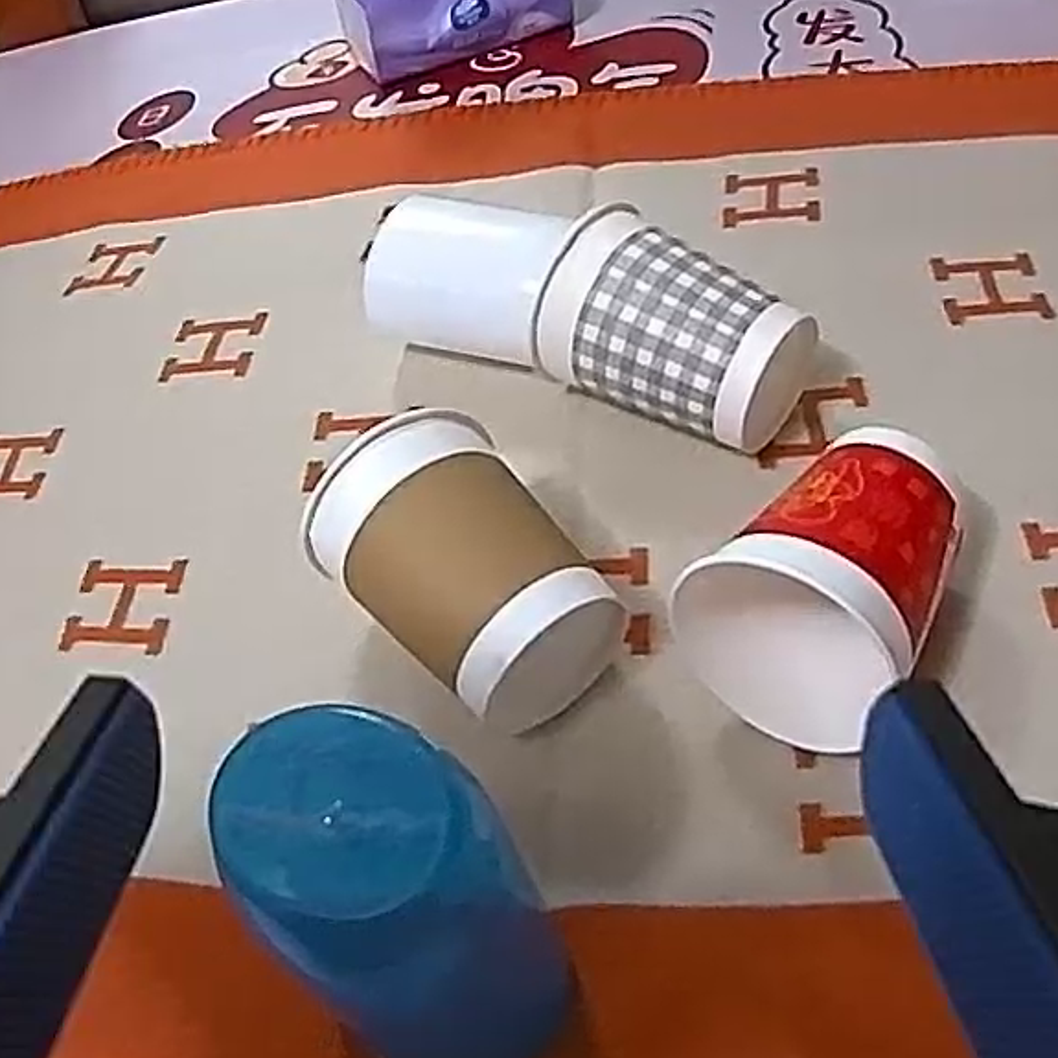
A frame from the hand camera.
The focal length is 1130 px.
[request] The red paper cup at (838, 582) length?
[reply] 3.8 in
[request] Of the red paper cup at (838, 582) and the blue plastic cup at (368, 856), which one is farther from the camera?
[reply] the red paper cup
